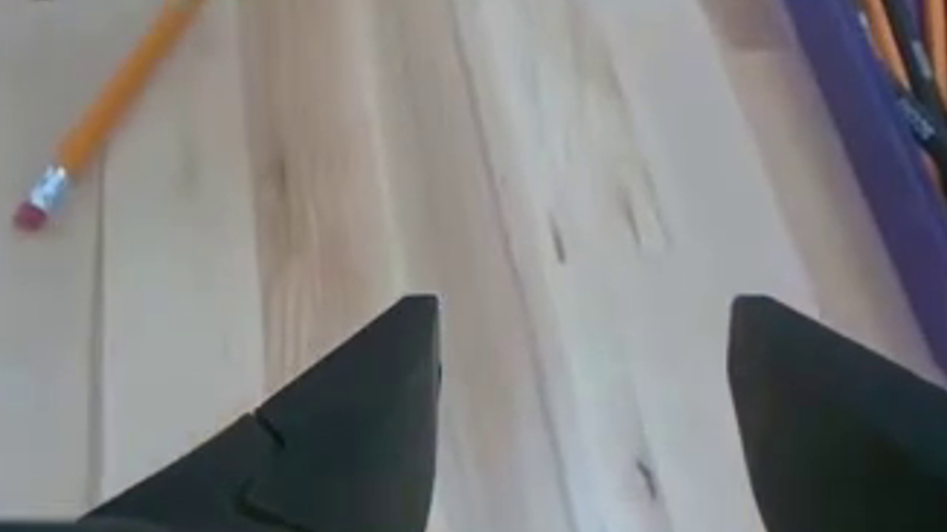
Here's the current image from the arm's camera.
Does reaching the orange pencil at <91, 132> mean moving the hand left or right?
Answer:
left
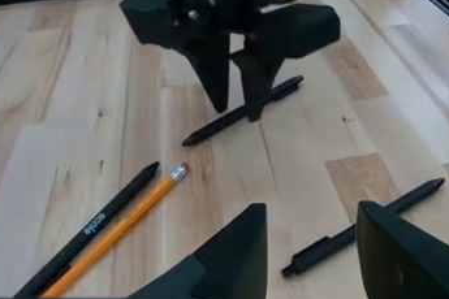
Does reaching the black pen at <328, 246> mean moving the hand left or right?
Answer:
right
